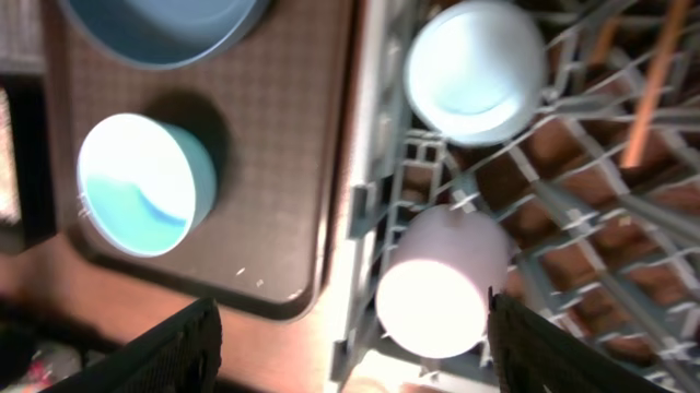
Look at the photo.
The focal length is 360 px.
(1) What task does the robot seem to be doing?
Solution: Moving dishes to or from a rack
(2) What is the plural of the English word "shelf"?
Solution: The plural of "shelf" is "shelves".
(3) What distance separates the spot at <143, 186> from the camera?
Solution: The spot at <143, 186> sits about 34.5 cm away.
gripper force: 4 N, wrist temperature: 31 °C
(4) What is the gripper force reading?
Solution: 4 N
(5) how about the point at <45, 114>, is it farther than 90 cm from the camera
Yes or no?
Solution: No
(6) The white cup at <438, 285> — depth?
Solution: The white cup at <438, 285> sits about 17.8 cm away.
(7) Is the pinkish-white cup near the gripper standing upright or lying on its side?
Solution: It is tilted over onto its side.
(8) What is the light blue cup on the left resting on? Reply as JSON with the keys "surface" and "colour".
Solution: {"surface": "tray", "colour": "dark brown"}
